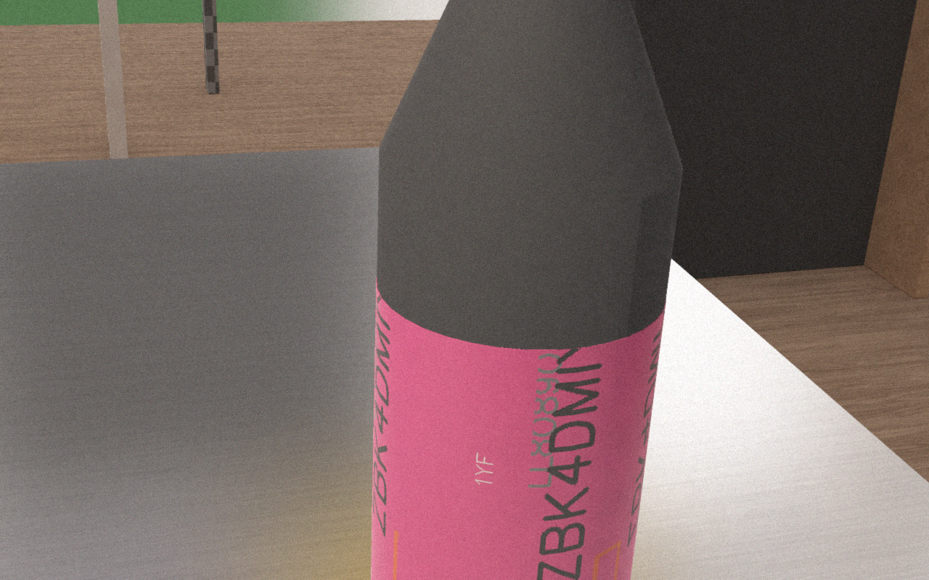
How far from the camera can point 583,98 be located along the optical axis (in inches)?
10.41

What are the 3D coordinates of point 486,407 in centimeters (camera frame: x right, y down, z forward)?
(0.5, 2.8, 28.6)

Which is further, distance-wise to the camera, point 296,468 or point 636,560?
point 296,468

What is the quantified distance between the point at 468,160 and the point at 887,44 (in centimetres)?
239.9

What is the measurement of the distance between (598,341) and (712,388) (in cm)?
31.4

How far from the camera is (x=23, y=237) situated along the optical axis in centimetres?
71.4

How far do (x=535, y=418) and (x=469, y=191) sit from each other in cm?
5.9

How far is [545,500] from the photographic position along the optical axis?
0.296m

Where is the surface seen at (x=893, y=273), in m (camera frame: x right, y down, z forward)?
(0.929, -0.035, 2.570)

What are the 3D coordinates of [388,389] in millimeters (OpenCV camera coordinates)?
(-19, 26, 305)

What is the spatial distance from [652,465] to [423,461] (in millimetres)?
235

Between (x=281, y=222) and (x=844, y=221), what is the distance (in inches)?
81.83

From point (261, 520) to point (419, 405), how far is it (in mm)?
192

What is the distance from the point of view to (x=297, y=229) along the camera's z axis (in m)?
0.747

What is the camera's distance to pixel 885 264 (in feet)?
8.510

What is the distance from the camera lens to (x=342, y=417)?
53.8 centimetres

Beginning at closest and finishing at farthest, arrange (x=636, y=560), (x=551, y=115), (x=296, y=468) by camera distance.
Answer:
(x=551, y=115)
(x=636, y=560)
(x=296, y=468)

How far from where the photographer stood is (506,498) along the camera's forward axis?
0.968 ft

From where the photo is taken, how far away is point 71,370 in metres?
0.567

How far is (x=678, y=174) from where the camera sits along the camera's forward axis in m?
0.286

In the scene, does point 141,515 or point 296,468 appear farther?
point 296,468

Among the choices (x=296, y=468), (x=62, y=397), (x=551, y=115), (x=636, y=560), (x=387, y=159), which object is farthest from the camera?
(x=62, y=397)

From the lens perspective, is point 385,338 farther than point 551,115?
Yes
